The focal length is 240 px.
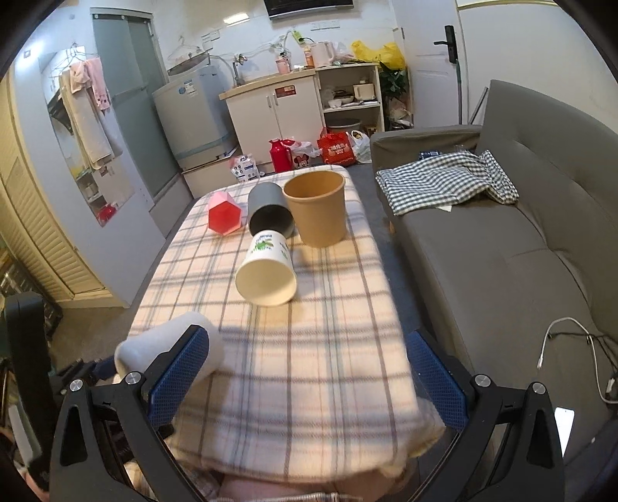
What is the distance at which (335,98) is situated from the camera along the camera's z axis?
1.640 metres

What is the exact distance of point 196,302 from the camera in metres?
0.319

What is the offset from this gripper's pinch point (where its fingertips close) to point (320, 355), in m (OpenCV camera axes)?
(0.011, 0.062, 0.103)

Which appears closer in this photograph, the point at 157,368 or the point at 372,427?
the point at 157,368

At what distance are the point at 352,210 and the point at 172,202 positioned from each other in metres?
1.774

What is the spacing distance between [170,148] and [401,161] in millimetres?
1849

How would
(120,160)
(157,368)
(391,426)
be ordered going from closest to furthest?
(157,368) < (391,426) < (120,160)

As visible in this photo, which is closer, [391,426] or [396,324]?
[391,426]

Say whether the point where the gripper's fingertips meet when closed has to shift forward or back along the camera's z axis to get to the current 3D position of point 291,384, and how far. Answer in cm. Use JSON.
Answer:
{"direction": "forward", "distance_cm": 8.5}

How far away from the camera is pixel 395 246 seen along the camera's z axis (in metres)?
1.056

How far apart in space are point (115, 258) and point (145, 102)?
4.270ft

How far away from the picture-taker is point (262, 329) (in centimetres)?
26.8

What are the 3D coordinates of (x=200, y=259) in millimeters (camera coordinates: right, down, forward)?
(-194, 0, 392)

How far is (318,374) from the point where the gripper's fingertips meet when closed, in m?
0.118

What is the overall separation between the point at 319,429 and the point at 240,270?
0.602 ft

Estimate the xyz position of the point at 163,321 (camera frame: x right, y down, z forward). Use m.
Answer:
(-0.219, 0.093, 0.302)

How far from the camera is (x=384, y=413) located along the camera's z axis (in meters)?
0.175

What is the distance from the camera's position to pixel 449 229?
1.991ft

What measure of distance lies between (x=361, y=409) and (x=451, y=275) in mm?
446

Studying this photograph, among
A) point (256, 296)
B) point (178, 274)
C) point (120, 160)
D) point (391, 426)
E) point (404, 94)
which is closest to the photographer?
point (391, 426)

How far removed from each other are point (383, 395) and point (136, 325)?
0.373 meters

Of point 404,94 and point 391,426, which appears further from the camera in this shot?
point 404,94

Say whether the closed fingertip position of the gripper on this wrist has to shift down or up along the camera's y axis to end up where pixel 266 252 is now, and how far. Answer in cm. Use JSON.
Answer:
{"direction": "up", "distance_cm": 4.5}

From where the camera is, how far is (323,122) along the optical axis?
1.637 meters

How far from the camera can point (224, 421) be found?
0.190 meters

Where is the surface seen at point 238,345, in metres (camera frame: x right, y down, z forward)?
(-0.083, 0.100, 0.258)

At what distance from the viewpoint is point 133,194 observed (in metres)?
1.212
